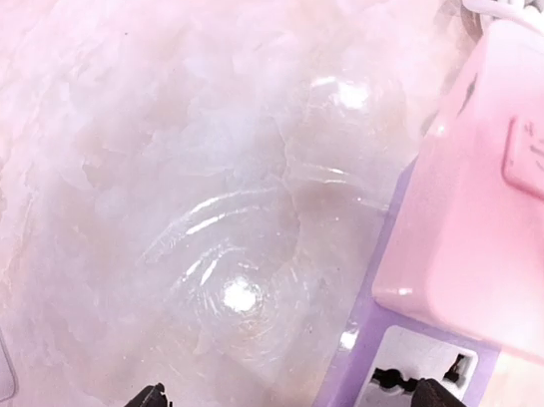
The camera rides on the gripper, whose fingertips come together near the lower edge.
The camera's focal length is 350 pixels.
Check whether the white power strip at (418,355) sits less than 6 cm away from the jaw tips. Yes.
